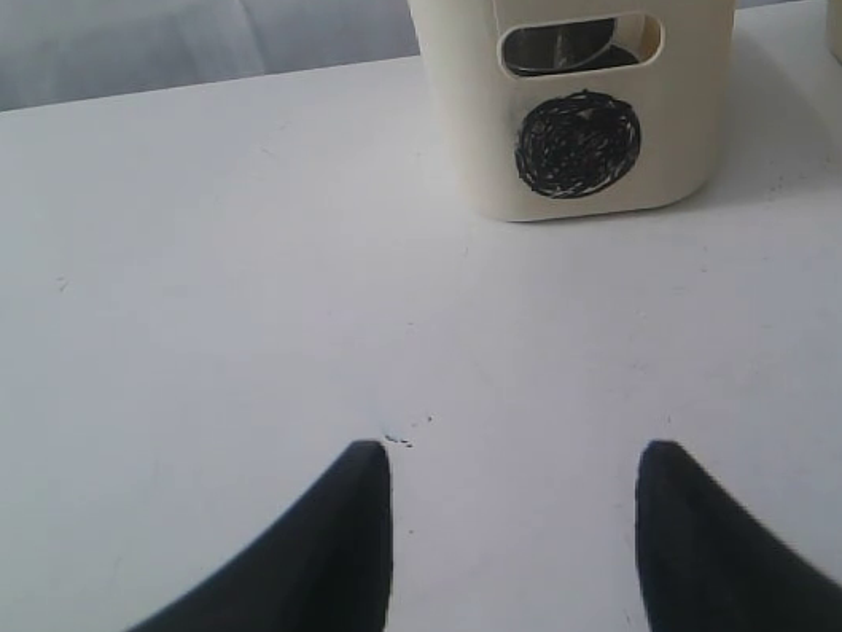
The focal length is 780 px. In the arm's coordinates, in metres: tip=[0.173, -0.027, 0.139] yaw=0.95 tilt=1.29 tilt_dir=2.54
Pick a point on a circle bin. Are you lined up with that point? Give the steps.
Circle bin: at (699, 101)
Spot straight below the gripper: below the picture
Gap right in the picture: about 0.095 m
Gap up in the picture: about 0.308 m
Picture right, in the arm's axes = (cos(yaw), sin(yaw)) = (cos(0.95), sin(0.95)) = (0.582, 0.813)
Picture up, in the arm's axes = (-sin(yaw), cos(yaw)) = (-0.813, 0.582)
Move = gap right * picture right + gap up * picture up = 0.095 * (0.582, 0.813) + 0.308 * (-0.813, 0.582) = (-0.195, 0.256) m
Target = tip + move = (0.173, -0.027) + (-0.195, 0.256) = (-0.022, 0.229) m
Distance to move = sqrt((-0.195)^2 + 0.256^2) = 0.322 m
Lined up (within 0.02 m)? 0.322 >= 0.02, so no
